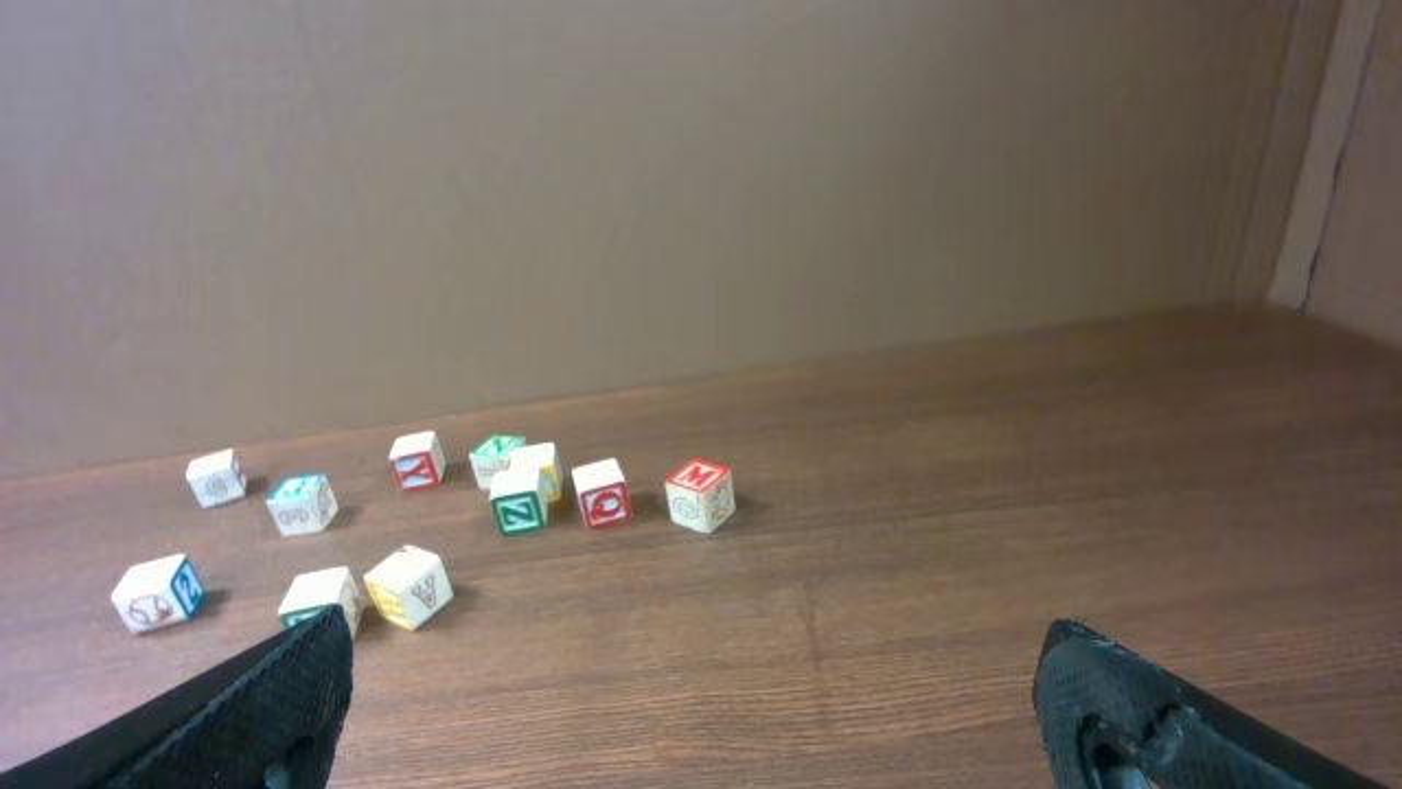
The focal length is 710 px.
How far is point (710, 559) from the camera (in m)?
0.401
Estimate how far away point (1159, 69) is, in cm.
54.3
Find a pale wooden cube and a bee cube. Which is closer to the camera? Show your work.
Pale wooden cube: pixel (158, 595), depth ≈ 40.4 cm
Bee cube: pixel (299, 500), depth ≈ 47.4 cm
Comparison: 40.4 < 47.4
Closer: pale wooden cube
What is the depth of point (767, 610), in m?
0.359
